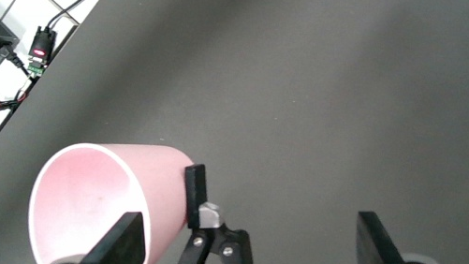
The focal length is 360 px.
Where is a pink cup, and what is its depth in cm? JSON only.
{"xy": [89, 183], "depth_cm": 23.3}
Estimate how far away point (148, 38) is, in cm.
63.1
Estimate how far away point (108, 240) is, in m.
0.126
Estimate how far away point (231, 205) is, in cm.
64.8
